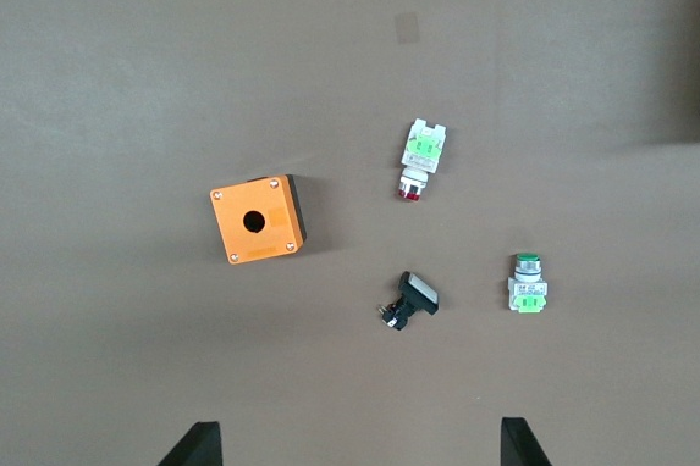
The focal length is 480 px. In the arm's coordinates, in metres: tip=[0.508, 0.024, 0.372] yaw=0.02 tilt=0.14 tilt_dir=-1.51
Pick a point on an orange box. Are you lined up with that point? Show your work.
Orange box: at (259, 212)
Where the gripper would land: (383, 229)
Offset right in the picture: about -0.123 m
Offset up in the picture: about 0.030 m
Picture right, in the arm's axes = (cos(yaw), sin(yaw)) = (cos(0.02), sin(0.02)) = (1.000, 0.020)
Picture up, in the arm's axes = (-sin(yaw), cos(yaw)) = (-0.020, 1.000)
Move = offset right * picture right + offset up * picture up = -0.123 * (1.000, 0.020) + 0.030 * (-0.020, 1.000) = (-0.124, 0.028) m
New position = tip + move = (0.508, 0.024) + (-0.124, 0.028) = (0.384, 0.052) m
Length of the move = sqrt((-0.124)^2 + 0.028^2) = 0.127 m
Lined up (within 0.02 m)? 0.127 >= 0.02, so no
